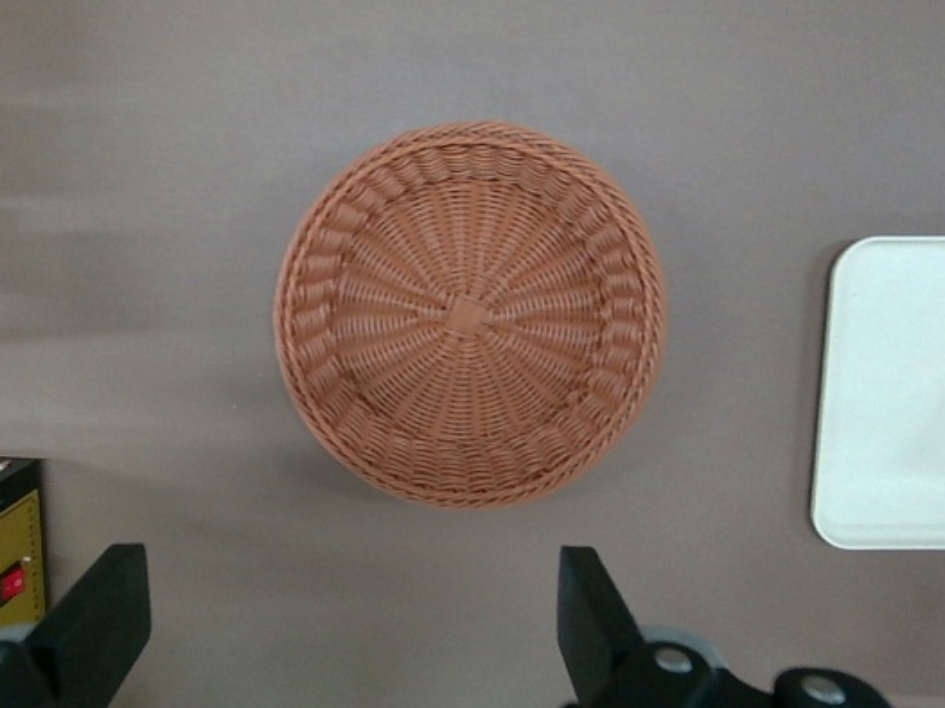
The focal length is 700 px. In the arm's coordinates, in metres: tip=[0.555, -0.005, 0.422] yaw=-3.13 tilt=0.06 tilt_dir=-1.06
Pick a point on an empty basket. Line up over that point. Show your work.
Empty basket: at (468, 309)
Going straight down, the gripper lands at: (408, 341)
Error right in the picture: about 0.048 m
Error up in the picture: about 0.025 m
Picture right, in the arm's axes = (cos(yaw), sin(yaw)) = (cos(-3.13), sin(-3.13)) = (-1.000, -0.012)
Picture up, in the arm's axes = (-sin(yaw), cos(yaw)) = (0.012, -1.000)
Move = error right * picture right + error up * picture up = 0.048 * (-1.000, -0.012) + 0.025 * (0.012, -1.000) = (-0.048, -0.026) m
Target = tip + move = (0.555, -0.005) + (-0.048, -0.026) = (0.507, -0.031) m
Distance to move = sqrt((-0.048)^2 + (-0.026)^2) = 0.055 m
Lined up already (within 0.02 m)? 0.055 >= 0.02, so no
